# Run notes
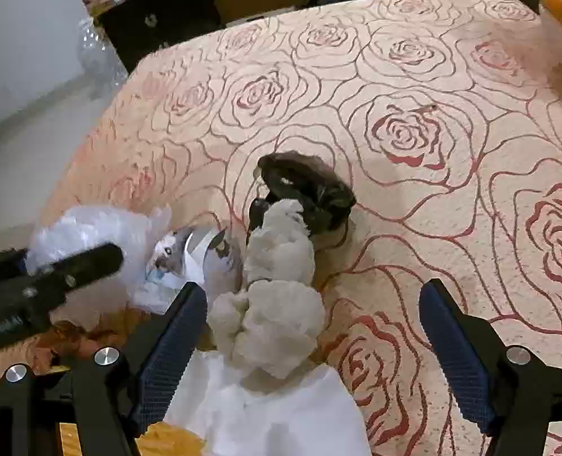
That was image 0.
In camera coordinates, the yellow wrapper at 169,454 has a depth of 110 millimetres.
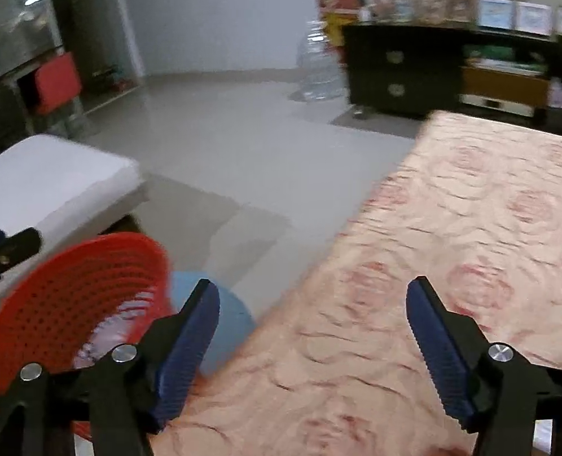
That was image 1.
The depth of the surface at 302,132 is 1524 millimetres.
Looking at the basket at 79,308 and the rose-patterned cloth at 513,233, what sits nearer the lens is the rose-patterned cloth.
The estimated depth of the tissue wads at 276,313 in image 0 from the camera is 153 millimetres.
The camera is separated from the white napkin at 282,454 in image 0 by 126 millimetres.
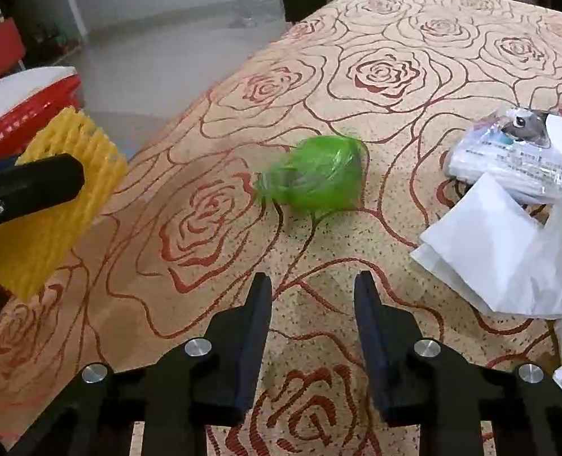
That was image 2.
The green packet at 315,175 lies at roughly 155 millimetres from the camera.
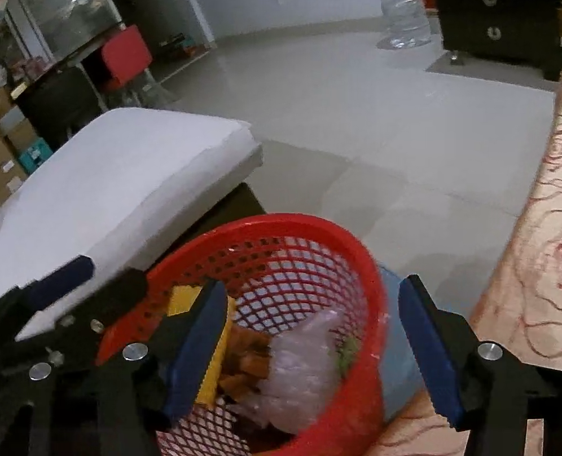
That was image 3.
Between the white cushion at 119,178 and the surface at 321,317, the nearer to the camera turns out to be the surface at 321,317.
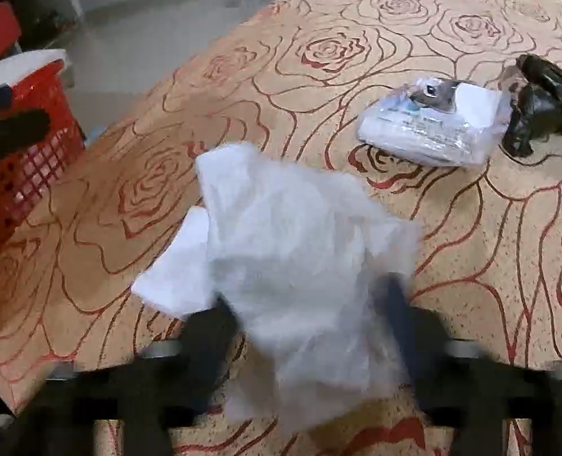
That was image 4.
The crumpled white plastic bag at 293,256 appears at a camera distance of 105 millimetres.
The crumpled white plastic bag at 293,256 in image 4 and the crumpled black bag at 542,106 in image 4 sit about 171 millimetres from each other.
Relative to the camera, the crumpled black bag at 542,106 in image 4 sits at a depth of 150 millimetres.
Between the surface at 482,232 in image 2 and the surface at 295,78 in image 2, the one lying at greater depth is the surface at 295,78 in image 2.
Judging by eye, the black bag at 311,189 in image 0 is 194 millimetres from the camera.
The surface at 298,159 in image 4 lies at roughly 203 millimetres from the camera.
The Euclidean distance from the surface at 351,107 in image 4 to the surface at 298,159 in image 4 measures 61 millimetres.
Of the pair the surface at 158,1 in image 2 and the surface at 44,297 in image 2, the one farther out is the surface at 158,1 in image 2.
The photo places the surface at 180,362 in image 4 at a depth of 77 millimetres.
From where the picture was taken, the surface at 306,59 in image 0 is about 367 millimetres away.
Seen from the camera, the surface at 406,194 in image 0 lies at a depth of 219 millimetres.
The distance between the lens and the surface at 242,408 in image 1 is 231 millimetres.
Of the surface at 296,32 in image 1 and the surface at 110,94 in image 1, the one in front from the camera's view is the surface at 296,32 in image 1.
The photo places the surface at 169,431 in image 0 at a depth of 117 millimetres.
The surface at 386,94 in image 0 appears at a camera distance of 287 millimetres.
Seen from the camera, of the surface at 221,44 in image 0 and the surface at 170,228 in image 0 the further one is the surface at 221,44 in image 0.
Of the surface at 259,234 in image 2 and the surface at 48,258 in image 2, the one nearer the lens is the surface at 48,258 in image 2.
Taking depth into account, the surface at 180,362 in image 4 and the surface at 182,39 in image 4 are 1754 millimetres apart.
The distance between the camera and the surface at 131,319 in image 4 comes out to 160 millimetres.
